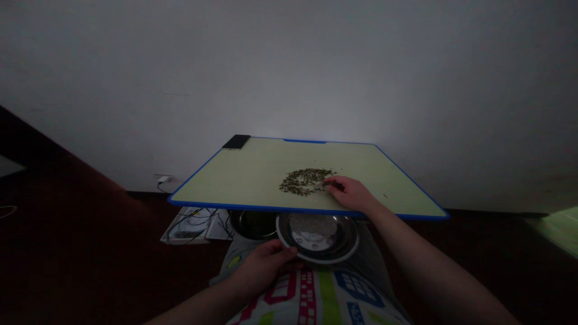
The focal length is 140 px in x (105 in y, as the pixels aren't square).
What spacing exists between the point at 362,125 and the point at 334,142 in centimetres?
14.5

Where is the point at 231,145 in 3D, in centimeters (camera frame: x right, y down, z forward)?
(-23.5, -9.7, 55.5)

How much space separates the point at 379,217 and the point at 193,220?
101.4cm

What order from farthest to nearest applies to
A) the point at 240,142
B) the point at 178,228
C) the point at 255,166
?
the point at 178,228 > the point at 240,142 > the point at 255,166

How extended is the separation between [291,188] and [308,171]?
0.338 feet

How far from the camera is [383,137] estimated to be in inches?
24.07

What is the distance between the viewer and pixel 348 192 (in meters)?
0.312

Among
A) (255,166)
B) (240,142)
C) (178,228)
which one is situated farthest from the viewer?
(178,228)

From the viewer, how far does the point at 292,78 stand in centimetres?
59.8

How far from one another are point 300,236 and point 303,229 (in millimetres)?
22

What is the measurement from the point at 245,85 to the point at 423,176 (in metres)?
0.916

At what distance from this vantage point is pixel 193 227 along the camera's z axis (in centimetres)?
84.8

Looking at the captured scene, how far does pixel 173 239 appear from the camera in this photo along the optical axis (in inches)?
30.09

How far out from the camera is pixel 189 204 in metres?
0.315

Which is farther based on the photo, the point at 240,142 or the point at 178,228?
the point at 178,228

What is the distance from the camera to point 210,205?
1.019 ft

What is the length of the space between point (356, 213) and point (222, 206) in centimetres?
29.1

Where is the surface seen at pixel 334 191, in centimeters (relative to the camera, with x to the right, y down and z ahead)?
(9.8, 8.5, 33.0)

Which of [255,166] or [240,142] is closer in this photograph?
[255,166]

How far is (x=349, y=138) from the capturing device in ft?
2.078

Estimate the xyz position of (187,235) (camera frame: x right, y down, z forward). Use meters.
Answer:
(-0.581, 0.530, 0.806)

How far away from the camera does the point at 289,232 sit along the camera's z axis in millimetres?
318
